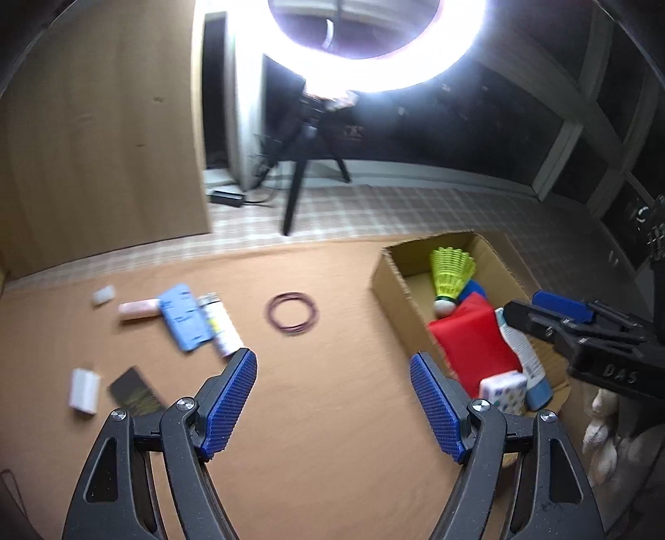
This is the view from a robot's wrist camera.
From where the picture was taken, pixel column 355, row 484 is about 7 inches away.
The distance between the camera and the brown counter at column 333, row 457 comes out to 8 inches.
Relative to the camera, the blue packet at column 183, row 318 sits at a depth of 10 inches.
